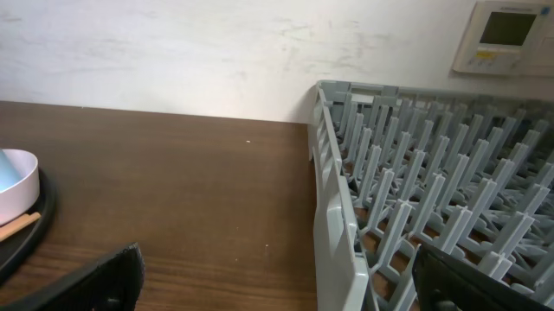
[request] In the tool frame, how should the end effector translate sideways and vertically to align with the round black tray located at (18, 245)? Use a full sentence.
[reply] The in-plane displacement from the gripper axis to the round black tray located at (18, 245) amounts to 266 mm left and 135 mm down.
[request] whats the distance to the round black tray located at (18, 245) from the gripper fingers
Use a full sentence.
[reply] The distance separating the round black tray located at (18, 245) from the fingertips is 334 mm.
